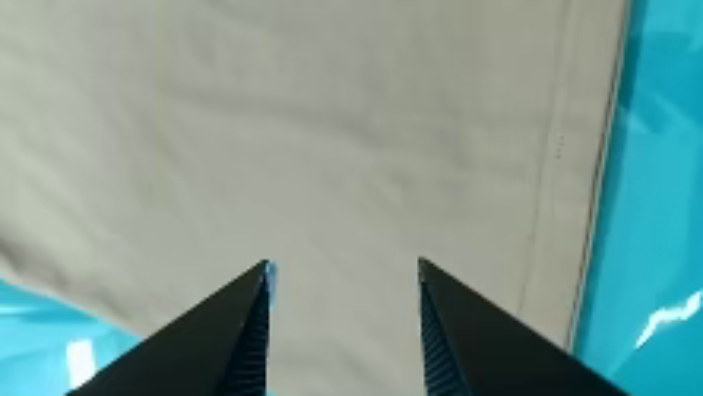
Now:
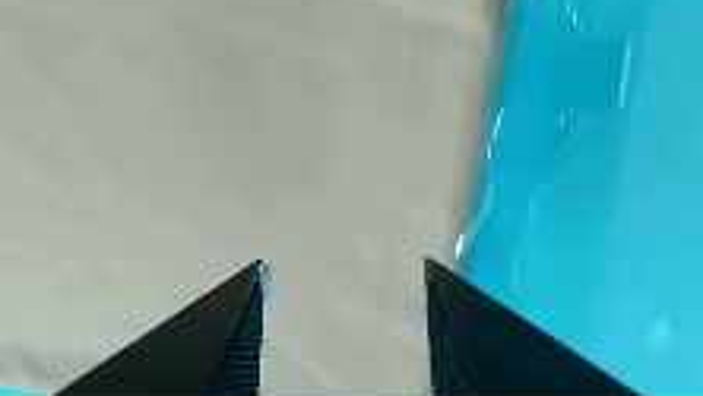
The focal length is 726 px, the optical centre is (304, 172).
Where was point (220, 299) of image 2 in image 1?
on the gripper
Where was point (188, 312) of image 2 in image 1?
on the gripper
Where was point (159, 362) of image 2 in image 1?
on the gripper
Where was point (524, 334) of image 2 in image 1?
on the gripper
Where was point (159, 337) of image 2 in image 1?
on the gripper
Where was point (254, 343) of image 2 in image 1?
on the gripper
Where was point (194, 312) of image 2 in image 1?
on the gripper
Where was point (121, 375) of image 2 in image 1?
on the gripper
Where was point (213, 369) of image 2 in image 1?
on the gripper
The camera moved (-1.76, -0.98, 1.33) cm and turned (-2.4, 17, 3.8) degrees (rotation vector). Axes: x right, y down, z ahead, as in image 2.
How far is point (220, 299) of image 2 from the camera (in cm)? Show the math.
In image 1: it moves with the camera, so can't triangulate
Depth by eye: about 14.1 cm
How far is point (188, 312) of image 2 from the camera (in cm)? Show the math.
In image 1: it moves with the camera, so can't triangulate
Depth by eye: about 13.4 cm
